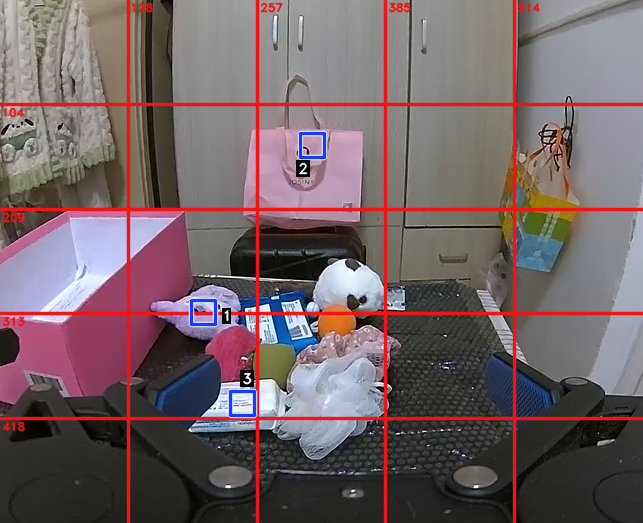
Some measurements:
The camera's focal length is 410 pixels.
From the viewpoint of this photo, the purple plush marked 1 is 17.4 in away.
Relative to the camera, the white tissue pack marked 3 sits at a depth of 12.6 in.
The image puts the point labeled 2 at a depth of 43.8 in.
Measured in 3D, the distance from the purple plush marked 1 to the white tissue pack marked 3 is 5.9 in.
